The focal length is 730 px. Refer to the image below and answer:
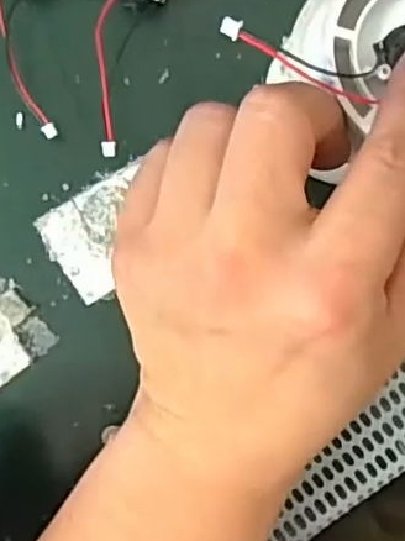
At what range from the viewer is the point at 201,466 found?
20.2cm

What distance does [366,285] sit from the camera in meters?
0.163

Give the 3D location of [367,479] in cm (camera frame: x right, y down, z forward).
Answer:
(6.1, 7.6, 27.3)

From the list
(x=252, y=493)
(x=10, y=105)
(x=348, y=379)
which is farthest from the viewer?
(x=10, y=105)

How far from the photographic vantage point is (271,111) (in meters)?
0.161

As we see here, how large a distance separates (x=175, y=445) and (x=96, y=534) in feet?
0.107

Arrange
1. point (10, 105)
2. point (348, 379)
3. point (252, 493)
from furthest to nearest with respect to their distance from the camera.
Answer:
point (10, 105) > point (252, 493) > point (348, 379)

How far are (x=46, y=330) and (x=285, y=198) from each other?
0.134m

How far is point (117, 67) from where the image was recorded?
0.261m

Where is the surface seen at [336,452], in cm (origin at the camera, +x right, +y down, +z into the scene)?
(4.9, 6.6, 27.4)

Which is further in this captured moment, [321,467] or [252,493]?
[321,467]

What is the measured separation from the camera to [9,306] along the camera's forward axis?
0.883ft

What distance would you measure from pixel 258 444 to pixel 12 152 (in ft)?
0.454

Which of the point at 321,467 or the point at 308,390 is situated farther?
the point at 321,467

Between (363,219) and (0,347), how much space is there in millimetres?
156

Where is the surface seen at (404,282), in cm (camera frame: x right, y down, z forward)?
(5.3, 0.3, 19.0)

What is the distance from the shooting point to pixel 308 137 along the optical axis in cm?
16.5

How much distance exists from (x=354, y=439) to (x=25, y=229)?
0.142 meters

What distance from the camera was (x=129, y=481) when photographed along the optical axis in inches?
8.35

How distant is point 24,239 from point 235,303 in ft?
0.402

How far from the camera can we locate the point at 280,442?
0.195m

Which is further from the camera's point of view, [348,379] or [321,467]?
[321,467]

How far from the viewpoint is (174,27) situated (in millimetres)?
263
